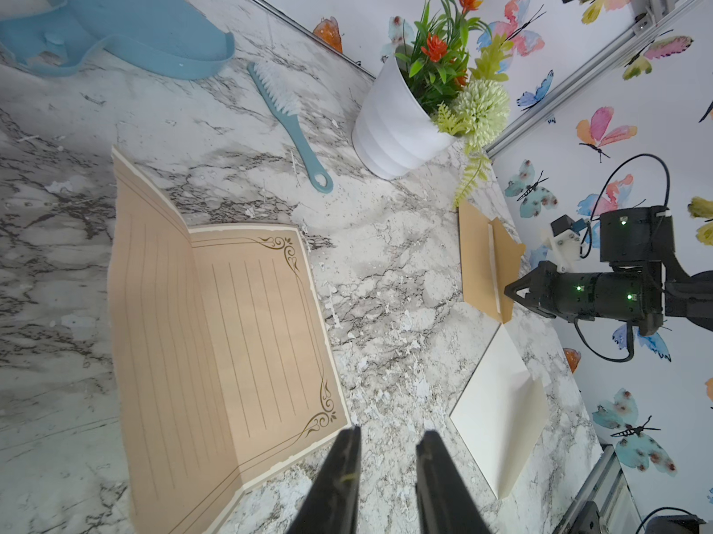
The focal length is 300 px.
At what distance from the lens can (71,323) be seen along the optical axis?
19.4cm

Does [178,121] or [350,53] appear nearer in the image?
[178,121]

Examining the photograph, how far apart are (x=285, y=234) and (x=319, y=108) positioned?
20.7 centimetres

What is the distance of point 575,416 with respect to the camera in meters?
0.550

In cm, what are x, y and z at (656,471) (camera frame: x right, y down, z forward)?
(60.3, 38.7, 53.6)

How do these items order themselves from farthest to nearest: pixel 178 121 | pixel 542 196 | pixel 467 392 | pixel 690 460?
pixel 542 196, pixel 690 460, pixel 467 392, pixel 178 121

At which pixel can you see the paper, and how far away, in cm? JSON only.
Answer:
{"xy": [231, 346], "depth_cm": 23.9}

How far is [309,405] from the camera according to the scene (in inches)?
10.07

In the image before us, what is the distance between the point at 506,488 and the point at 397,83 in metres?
0.472

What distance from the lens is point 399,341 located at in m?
0.345

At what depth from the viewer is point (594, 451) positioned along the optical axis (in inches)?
21.45

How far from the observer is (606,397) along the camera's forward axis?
610 millimetres

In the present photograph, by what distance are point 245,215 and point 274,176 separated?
60mm

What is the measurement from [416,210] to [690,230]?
542 millimetres

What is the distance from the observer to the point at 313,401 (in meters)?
0.259

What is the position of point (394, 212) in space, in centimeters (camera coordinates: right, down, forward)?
(5.8, -7.4, 43.5)

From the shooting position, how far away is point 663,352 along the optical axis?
53.8 cm

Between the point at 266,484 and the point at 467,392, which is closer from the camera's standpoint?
the point at 266,484
